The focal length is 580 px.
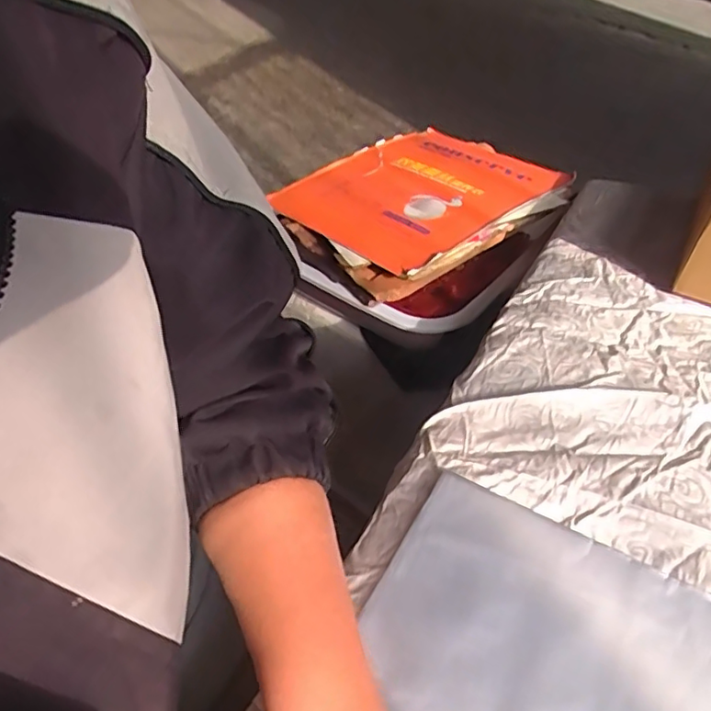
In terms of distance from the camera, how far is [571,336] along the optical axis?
18.84 inches

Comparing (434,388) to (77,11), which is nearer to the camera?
(77,11)

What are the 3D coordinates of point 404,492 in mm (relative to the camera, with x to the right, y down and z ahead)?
(32, 90, 376)

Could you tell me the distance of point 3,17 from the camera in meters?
0.157

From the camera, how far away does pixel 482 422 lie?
41.3cm

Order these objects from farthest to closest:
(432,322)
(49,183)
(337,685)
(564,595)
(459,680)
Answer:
(432,322), (564,595), (459,680), (337,685), (49,183)

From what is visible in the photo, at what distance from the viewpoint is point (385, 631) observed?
30.2cm

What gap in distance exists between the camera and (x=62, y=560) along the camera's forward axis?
0.601ft

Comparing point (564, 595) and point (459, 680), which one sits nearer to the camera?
point (459, 680)

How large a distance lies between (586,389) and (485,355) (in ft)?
0.269

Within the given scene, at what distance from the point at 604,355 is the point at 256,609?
342mm

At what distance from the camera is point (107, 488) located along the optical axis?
0.629ft

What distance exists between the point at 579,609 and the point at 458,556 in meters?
0.069

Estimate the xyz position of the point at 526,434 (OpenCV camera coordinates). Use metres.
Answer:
(0.120, 0.055, 0.403)

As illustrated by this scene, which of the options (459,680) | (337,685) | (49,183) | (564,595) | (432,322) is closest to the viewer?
(49,183)

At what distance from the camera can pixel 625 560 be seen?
1.103 ft

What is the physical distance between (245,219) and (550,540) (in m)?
0.254

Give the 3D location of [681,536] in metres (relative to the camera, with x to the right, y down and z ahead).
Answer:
(0.196, 0.109, 0.347)

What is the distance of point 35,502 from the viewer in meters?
0.178

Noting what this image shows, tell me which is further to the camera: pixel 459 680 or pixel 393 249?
pixel 393 249

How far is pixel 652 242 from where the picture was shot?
639 millimetres

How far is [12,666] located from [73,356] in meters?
0.095

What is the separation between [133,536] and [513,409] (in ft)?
0.963
